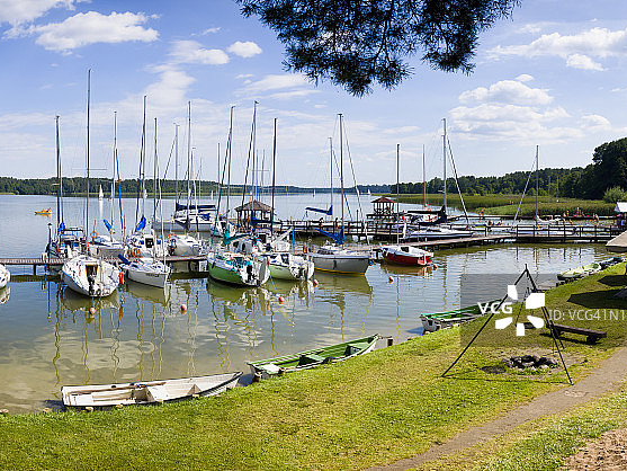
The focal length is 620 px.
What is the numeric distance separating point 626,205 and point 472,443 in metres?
47.7

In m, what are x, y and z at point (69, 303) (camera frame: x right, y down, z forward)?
(-12.27, 3.43, 30.17)

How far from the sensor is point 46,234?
71.6 m

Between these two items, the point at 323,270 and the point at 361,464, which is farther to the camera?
the point at 323,270

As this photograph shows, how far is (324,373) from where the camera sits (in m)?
15.0

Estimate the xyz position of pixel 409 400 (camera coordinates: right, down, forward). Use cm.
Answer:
(185, 321, 1222)

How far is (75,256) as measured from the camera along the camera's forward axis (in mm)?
37500

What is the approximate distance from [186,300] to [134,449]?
22.4 meters

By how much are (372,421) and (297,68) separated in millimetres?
6288

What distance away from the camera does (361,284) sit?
37.5 metres

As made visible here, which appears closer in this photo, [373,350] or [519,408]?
[519,408]

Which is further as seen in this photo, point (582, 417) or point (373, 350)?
point (373, 350)

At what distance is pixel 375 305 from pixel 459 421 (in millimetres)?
19954

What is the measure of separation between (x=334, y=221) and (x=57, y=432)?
5749 centimetres

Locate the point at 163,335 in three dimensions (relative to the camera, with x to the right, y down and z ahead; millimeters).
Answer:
(-5901, 3930, 23960)

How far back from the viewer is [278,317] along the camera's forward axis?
2770cm

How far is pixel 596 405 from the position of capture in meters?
11.0

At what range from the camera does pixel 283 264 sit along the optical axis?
3701 centimetres

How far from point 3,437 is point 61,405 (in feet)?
17.0

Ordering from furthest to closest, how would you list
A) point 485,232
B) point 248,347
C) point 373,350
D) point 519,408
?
1. point 485,232
2. point 248,347
3. point 373,350
4. point 519,408

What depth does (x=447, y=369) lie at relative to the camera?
14.2 metres

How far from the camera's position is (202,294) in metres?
33.9

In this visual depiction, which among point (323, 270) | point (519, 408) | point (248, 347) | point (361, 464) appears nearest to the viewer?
point (361, 464)
